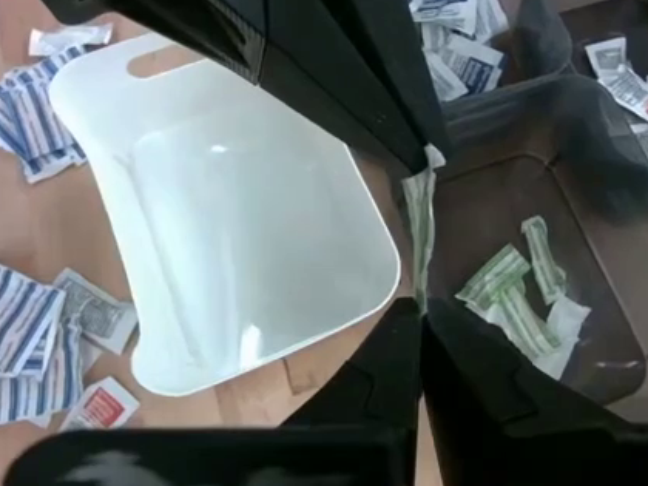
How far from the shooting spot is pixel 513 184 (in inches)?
13.34

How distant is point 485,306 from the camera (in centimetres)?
30.5

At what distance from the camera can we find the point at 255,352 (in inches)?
12.32

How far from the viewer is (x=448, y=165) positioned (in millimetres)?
335

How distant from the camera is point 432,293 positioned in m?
0.321

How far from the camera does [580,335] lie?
30.5 centimetres

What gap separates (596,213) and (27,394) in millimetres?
370

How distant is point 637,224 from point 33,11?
1.500 feet

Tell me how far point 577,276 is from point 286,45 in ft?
0.974

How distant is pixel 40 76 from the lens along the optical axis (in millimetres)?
380

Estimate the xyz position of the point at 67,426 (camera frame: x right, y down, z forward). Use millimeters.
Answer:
(-148, 107, 309)

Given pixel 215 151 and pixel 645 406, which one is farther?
pixel 215 151

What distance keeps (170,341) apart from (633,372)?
28.1cm

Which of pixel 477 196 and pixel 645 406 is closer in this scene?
pixel 645 406

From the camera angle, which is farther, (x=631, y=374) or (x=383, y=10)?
(x=631, y=374)

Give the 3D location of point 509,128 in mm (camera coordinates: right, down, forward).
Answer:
(119, -73, 308)

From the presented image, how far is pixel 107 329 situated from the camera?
1.071 ft
